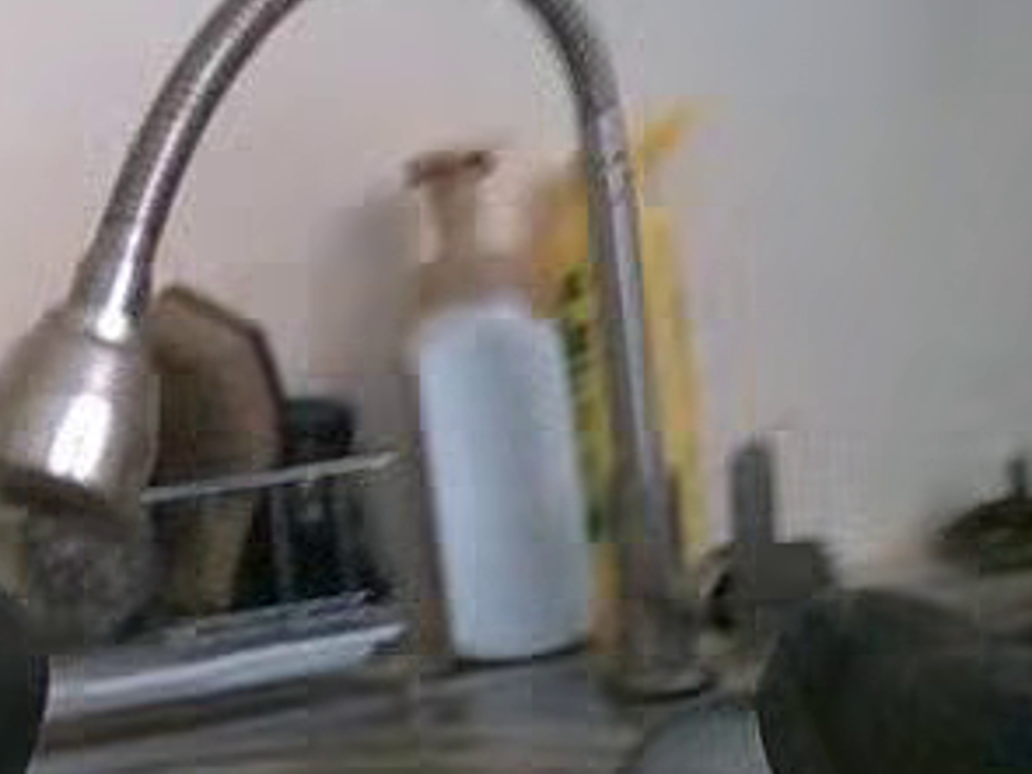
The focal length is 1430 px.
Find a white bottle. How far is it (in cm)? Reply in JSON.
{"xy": [484, 355], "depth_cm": 53.8}
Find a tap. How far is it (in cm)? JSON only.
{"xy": [71, 401], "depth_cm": 31.0}
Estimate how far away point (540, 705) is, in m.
0.497
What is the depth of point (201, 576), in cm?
52.1
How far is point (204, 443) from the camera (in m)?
0.506
